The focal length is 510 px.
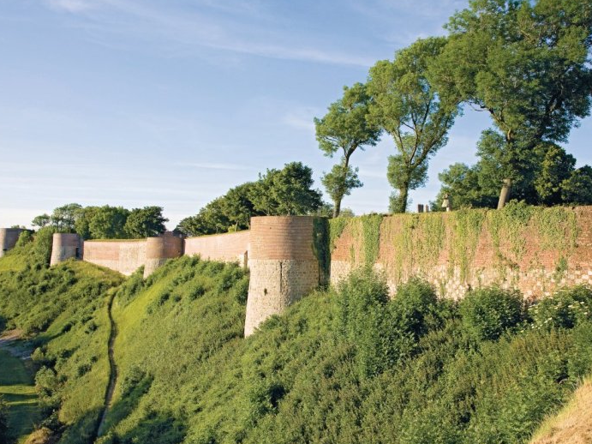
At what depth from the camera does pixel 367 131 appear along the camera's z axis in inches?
1359

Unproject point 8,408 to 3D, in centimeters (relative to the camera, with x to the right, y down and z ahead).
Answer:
(-1773, 1148, 3133)

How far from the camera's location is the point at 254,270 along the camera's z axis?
2629cm

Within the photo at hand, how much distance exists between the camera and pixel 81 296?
51.4 meters

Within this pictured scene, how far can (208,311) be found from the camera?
30785 millimetres

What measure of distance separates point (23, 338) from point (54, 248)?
789 inches

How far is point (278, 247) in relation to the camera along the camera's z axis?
25.6m

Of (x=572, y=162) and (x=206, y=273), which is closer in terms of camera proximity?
(x=572, y=162)

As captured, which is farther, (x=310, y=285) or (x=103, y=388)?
(x=103, y=388)

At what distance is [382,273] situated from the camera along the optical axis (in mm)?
22025

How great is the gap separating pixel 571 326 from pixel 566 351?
4.08 ft

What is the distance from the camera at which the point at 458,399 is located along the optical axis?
46.7 ft

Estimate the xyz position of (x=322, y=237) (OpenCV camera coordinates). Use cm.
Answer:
(135, 76, 2595)

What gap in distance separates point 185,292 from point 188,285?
58.6 inches

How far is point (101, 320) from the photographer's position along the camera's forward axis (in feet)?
141

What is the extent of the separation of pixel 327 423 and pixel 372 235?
29.8 feet

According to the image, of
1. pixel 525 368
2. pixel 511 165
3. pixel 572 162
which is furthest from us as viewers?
pixel 572 162

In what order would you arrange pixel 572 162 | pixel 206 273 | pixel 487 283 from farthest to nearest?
pixel 206 273
pixel 572 162
pixel 487 283

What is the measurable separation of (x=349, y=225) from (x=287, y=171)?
22.7 m

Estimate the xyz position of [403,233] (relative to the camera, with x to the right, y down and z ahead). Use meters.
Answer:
(4.47, 0.48, 21.16)

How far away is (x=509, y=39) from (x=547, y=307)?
1567 centimetres

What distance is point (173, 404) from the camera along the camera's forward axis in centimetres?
2450

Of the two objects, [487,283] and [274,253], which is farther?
[274,253]
